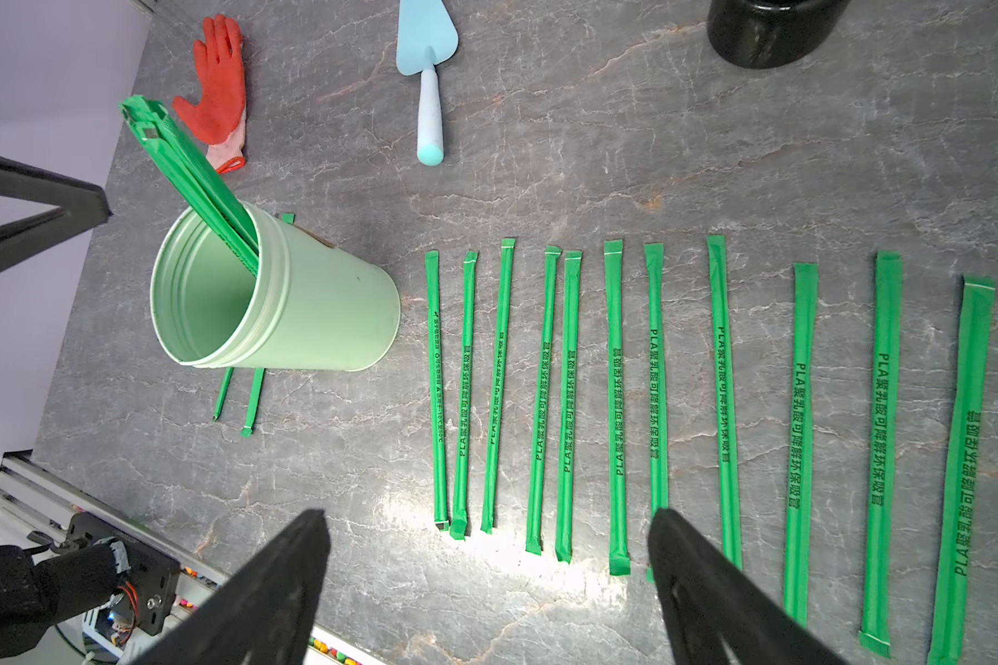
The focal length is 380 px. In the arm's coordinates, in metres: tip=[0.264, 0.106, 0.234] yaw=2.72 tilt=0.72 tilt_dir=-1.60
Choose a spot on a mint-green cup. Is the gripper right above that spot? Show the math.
Mint-green cup: at (312, 314)
Going straight down, the gripper lands at: (573, 442)
Error right in the image ≈ -0.176 m
Error up in the image ≈ 0.087 m
Image right, in the arm's axes = (cos(yaw), sin(yaw)) = (cos(2.72), sin(2.72)) = (-0.912, 0.409)
Image up, in the arm's axes = (-sin(yaw), cos(yaw)) = (-0.409, -0.912)
Move = error right * image right + error up * image up = -0.176 * (-0.912, 0.409) + 0.087 * (-0.409, -0.912) = (0.125, -0.151) m
Goal = tip + move = (0.264, 0.106) + (0.125, -0.151) = (0.389, -0.045) m
Distance to move = sqrt(0.125^2 + (-0.151)^2) = 0.196 m
Lined up (within 0.02 m)? 0.196 >= 0.02, so no
